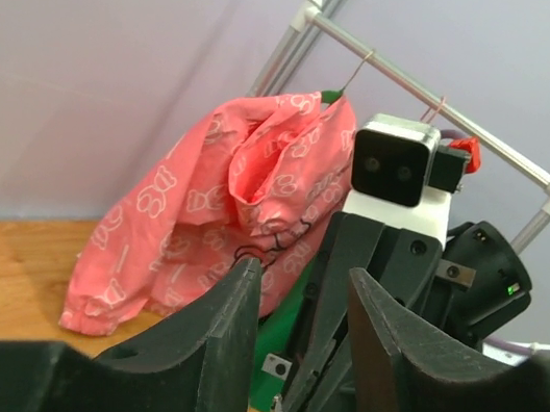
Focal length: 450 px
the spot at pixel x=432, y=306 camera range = 22.9 centimetres
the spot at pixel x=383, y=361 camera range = 8.0 centimetres
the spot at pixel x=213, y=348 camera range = 8.1 centimetres
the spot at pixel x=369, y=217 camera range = 22.4 centimetres
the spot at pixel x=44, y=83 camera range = 66.8 centimetres
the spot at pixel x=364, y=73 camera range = 88.3 centimetres
